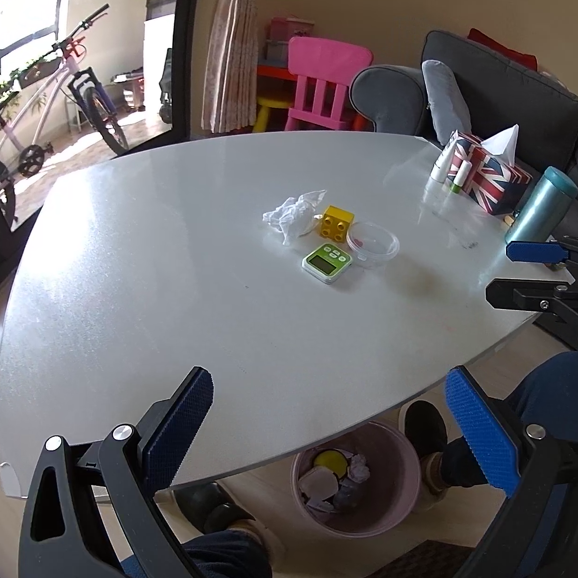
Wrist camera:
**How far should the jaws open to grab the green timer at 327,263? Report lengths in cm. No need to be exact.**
Best guess: 4 centimeters.

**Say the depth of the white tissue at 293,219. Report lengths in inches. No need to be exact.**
Its depth is about 12 inches.

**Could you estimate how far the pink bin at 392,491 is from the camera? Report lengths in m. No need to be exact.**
Roughly 0.43 meters.

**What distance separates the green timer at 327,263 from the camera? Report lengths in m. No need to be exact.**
Estimated at 0.30 meters.

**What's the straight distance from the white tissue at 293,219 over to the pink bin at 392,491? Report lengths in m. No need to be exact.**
About 0.49 meters apart.

